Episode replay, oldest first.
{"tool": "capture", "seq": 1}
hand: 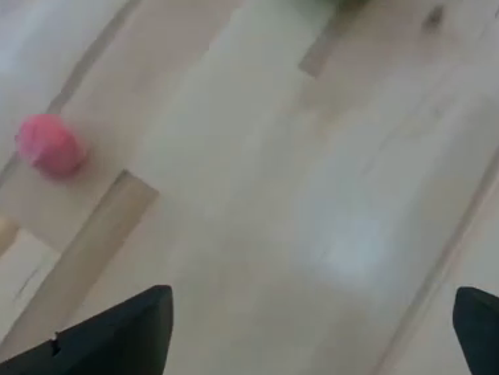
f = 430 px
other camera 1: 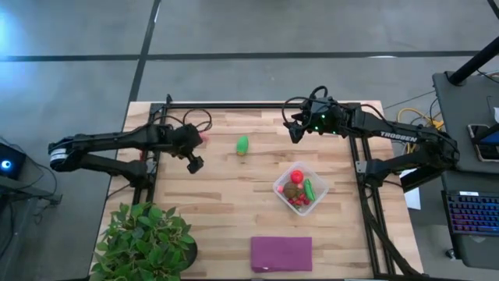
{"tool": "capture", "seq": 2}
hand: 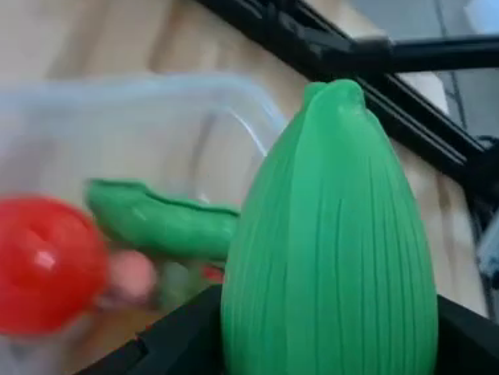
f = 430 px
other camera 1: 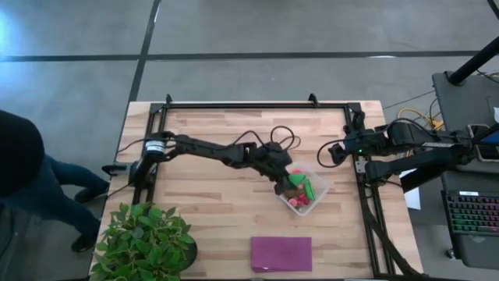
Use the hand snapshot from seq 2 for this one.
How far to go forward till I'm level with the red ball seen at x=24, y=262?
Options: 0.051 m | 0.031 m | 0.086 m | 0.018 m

0.051 m

